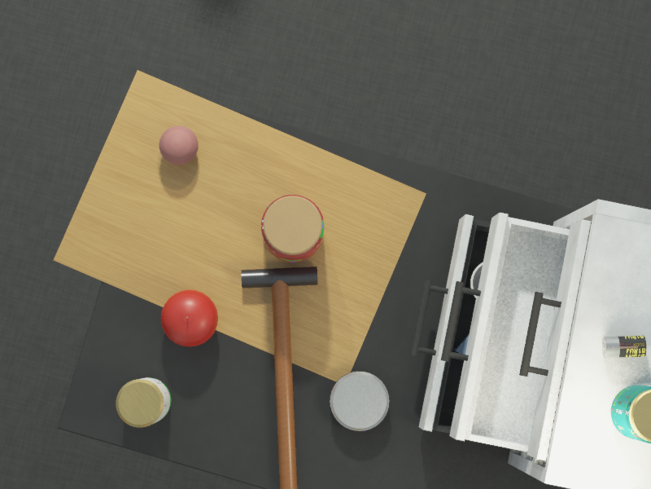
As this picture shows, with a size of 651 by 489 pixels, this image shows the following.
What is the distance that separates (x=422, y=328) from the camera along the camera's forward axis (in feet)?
6.981

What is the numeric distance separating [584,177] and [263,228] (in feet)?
3.391

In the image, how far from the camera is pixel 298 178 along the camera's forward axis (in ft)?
7.227

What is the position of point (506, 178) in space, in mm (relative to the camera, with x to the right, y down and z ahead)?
(352, -127, 2913)

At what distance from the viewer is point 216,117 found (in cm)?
220.7

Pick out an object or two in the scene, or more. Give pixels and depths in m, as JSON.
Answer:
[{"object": "can", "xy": [143, 402], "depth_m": 2.055}, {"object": "hammer", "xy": [282, 356], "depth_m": 2.159}]

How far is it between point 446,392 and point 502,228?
29.5cm

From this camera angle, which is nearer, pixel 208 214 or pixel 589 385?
pixel 589 385

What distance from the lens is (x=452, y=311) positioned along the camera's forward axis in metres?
2.023

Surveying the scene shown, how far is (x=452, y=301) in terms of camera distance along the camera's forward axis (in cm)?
209.2

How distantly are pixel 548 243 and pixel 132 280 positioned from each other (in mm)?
604

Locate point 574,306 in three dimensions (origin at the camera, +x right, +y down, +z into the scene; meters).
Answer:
(0.313, 0.077, 1.885)

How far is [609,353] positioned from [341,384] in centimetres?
45.4

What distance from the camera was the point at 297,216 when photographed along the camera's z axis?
2.059 metres

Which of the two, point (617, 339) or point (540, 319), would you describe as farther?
point (540, 319)

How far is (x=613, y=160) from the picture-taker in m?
2.919

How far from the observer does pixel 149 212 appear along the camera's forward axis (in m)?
2.196
